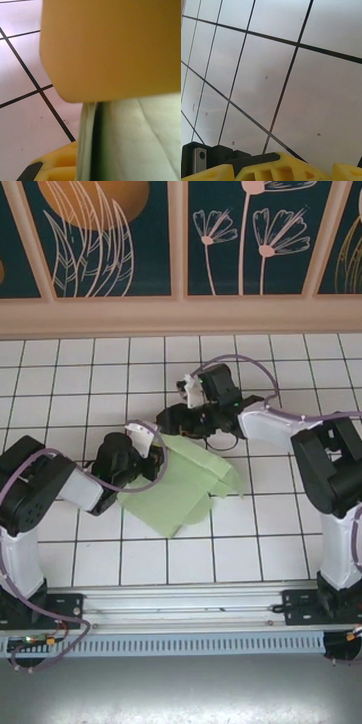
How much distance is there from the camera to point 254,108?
0.798 feet

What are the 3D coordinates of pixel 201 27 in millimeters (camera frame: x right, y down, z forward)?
(-135, -121, 394)

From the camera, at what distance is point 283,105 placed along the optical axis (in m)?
0.206

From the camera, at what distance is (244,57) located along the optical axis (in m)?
0.271

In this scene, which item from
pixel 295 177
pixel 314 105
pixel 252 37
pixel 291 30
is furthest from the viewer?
pixel 252 37

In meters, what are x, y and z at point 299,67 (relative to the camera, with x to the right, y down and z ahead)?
(0.028, -0.022, 0.194)

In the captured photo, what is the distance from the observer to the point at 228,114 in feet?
0.948

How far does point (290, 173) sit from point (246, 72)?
16.7 centimetres

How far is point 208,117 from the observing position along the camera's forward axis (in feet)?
1.111

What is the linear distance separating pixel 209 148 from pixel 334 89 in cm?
11.5

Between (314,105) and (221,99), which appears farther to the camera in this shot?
(221,99)

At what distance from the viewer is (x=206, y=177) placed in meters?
0.077

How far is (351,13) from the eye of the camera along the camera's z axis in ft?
0.519

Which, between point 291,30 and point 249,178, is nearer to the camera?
point 249,178

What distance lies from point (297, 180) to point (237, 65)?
202 millimetres

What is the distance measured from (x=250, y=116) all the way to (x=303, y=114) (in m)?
0.085

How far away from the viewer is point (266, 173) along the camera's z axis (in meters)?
0.121

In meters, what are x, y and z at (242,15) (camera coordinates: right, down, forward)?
(-0.040, -0.105, 0.283)

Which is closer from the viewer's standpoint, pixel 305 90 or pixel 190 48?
pixel 305 90

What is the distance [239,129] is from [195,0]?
0.316m

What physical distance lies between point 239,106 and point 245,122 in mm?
26

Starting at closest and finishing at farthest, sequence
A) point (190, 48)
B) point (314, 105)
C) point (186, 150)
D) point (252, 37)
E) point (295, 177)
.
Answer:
point (295, 177) < point (186, 150) < point (314, 105) < point (252, 37) < point (190, 48)

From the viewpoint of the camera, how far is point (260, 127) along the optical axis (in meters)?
0.232
